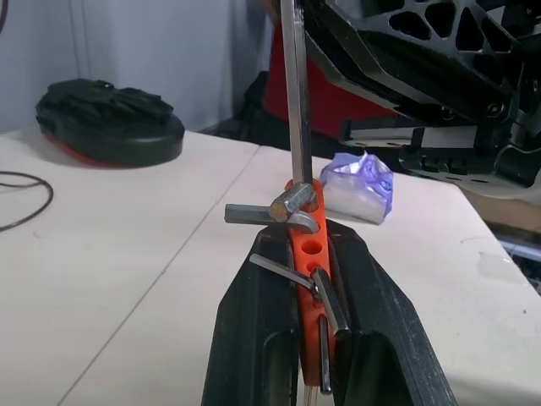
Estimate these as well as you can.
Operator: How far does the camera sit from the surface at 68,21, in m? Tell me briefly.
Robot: Depth: 0.804 m.
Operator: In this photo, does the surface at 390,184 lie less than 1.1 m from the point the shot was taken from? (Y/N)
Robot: Y.
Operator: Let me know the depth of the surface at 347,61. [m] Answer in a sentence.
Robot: It's roughly 0.083 m from the lens.
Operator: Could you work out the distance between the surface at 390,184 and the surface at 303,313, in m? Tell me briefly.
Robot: Estimated: 0.458 m.
